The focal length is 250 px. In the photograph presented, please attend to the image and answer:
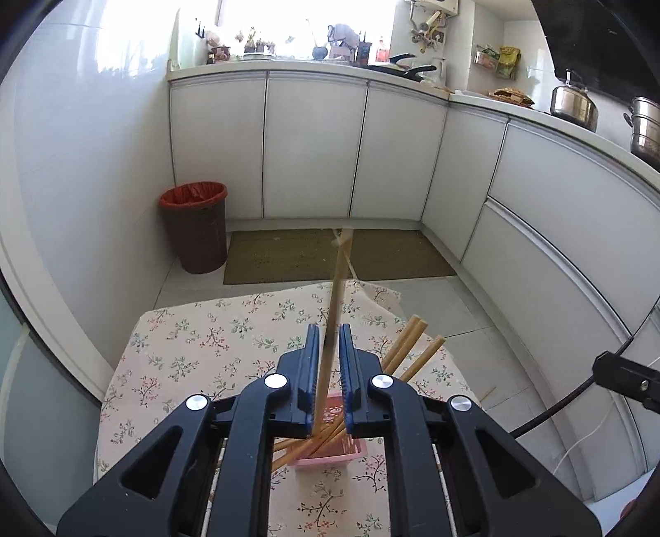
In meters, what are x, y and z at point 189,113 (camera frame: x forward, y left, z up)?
(0.751, 0.557, 0.619)

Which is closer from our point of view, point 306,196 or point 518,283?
point 518,283

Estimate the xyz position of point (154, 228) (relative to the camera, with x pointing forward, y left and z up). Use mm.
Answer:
(755, 637, 152)

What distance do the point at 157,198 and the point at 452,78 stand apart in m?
1.73

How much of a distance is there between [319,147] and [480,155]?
663 mm

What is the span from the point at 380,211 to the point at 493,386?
3.076 ft

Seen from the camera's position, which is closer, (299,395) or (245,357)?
(299,395)

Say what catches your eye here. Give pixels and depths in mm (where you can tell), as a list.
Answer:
- pink utensil holder [330,448]: 223 mm
- red liner [194,196]: 896 mm
- floral cloth [198,351]: 368 mm
- long wooden chopstick [336,285]

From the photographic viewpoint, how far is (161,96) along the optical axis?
61.7 centimetres

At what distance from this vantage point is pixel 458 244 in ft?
3.33

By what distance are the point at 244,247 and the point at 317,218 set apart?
0.37m

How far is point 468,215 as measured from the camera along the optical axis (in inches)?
36.60

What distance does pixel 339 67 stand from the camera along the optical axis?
0.76 metres

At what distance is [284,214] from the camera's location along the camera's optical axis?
114.4cm

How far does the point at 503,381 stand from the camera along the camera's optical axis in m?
0.64

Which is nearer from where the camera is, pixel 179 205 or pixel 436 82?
pixel 179 205

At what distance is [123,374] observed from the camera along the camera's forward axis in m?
0.30

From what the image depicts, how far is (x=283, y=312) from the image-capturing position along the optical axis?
17.81 inches
